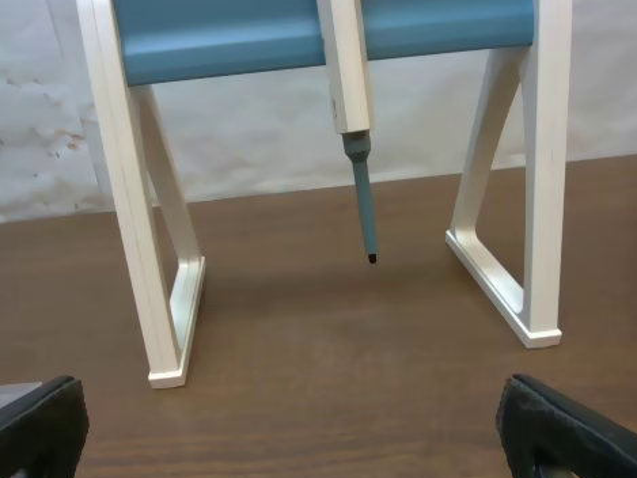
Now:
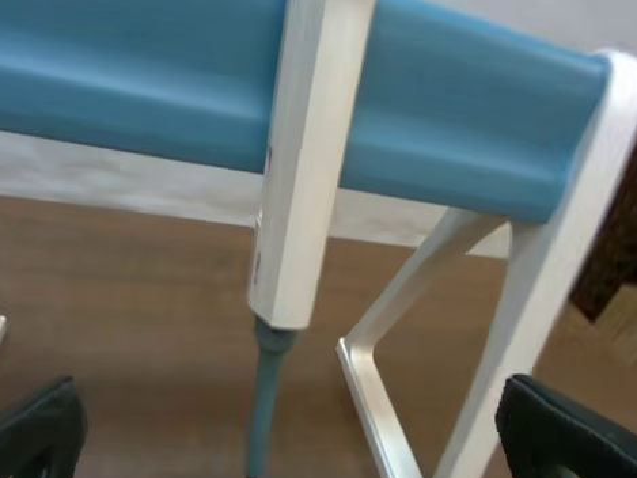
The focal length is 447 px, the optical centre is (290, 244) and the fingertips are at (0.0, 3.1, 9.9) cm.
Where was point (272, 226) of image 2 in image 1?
[331, 68]
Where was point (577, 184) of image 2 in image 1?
[539, 6]
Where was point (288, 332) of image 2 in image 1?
[361, 135]
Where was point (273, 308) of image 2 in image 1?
[346, 122]
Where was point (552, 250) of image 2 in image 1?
[539, 61]
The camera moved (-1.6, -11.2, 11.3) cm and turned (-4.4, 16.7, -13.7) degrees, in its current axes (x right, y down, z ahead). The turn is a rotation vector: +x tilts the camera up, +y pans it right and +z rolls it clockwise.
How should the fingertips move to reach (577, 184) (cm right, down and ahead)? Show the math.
Same point in image 1: (539, 6)
Lens distortion: small
Without the rotation = (539, 6) rotated by (4.4, -16.7, 13.7) degrees = (442, 40)
Shift in y = 40 - 184 = -144 px
Pixels from centre = 40 - 244 = -204 px
Depth = (focal length × move down - pixels from centre × move ahead) / shift = (447 × (-11.2) - (-204) × 11.3) / (-144) = (-5006.4 - (-2305.2)) / (-144) = -2701.2 / (-144) = 18.8 cm
Right of the camera ≈ 12.2 cm
Down from the camera ≈ -2.6 cm
From the fingertips = (right, down, depth) - fingertips = (12.2, -2.6, 18.8) - (0.0, 3.1, 9.9) = (12.2, -5.7, 8.9) cm
Between the fingers? no
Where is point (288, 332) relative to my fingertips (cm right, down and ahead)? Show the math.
Same point in image 1: (361, 135)
Lens distortion: small
Without the rotation = (361, 135) rotated by (4.4, -16.7, 13.7) degrees = (259, 104)
Shift in y = 104 - 332 = -228 px
Pixels from centre = 104 - 244 = -140 px
Depth = (focal length × move down - pixels from centre × move ahead) / shift = (447 × (-11.2) - (-140) × 11.3) / (-228) = (-5006.4 - (-1582)) / (-228) = -3424.4 / (-228) = 15.0 cm
Right of the camera = (x - centre x) × depth / focal length = (288 - 290) × 15.0 / 447 = -0.1 cm
Down from the camera = (y - centre y) × depth / focal length = (332 - 244) × 15.0 / 447 = 3.0 cm
From the fingertips = (right, down, depth) - fingertips = (-0.1, 3.0, 15.0) - (0.0, 3.1, 9.9) = (-0.1, -0.1, 5.1) cm
Between the fingers? no
